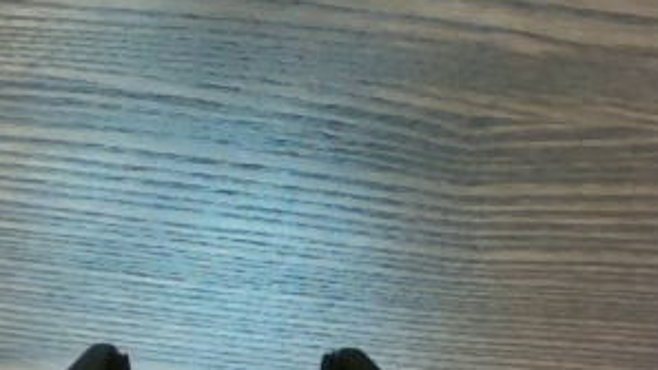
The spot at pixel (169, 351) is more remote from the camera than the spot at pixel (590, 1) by 48mm.
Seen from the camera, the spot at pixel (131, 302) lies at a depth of 209mm.
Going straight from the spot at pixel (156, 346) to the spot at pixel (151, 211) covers 48mm.
